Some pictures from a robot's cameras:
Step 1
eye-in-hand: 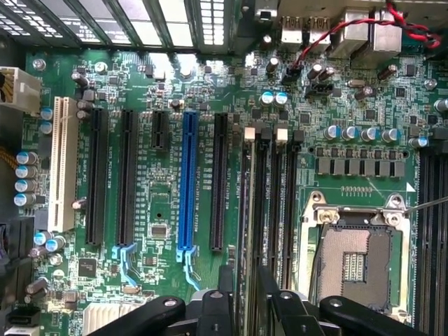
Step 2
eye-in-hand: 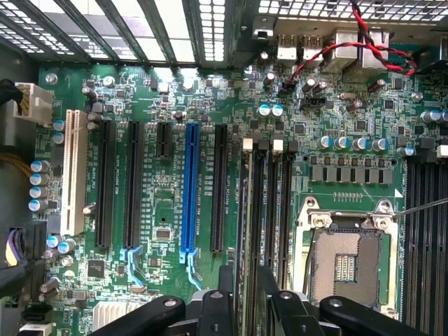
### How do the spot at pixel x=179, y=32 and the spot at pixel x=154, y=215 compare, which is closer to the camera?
spot at pixel x=179, y=32

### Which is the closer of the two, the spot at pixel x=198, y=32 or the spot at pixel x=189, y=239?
spot at pixel x=198, y=32

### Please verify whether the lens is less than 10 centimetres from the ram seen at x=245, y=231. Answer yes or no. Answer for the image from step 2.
No

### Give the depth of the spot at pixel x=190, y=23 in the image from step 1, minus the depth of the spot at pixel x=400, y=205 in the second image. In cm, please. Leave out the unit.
-5.2

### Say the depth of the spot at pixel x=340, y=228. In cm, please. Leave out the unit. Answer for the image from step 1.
18.8

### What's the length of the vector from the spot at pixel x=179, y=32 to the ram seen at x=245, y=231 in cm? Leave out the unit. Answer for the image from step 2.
13.8

